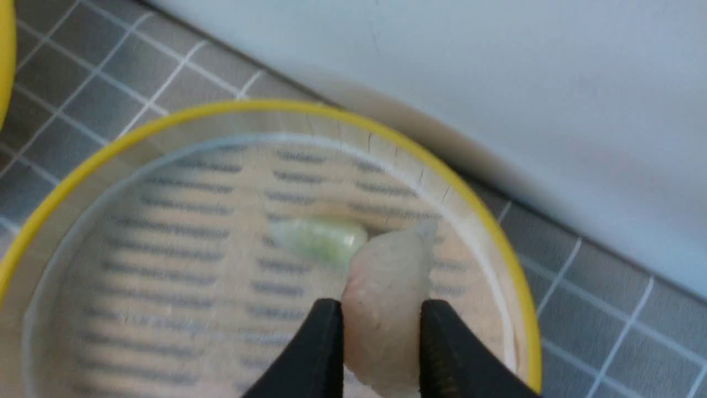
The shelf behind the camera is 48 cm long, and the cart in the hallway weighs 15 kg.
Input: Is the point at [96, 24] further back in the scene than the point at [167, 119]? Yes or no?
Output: yes
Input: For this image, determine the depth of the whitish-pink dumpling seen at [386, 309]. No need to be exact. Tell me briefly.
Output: 108 millimetres.
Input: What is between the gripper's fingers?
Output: A pale, whitish-pink dumpling-like object.
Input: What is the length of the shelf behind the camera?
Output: 48 cm
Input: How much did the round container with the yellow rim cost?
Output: The photo can't show that.
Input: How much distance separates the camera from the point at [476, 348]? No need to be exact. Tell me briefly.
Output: 86 millimetres, roughly.
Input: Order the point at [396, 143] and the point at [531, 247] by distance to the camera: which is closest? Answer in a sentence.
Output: It looks like the point at [396, 143] is nearer.
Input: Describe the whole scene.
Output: Two black gripper fingers are around a pale, whitish-pink object above a round, yellow-rimmed container with dark slat-like marks on its base. A smaller whitish-green piece lies inside the container. Around it are a dark grey surface with a grid of light lines and a large, smooth white surface.
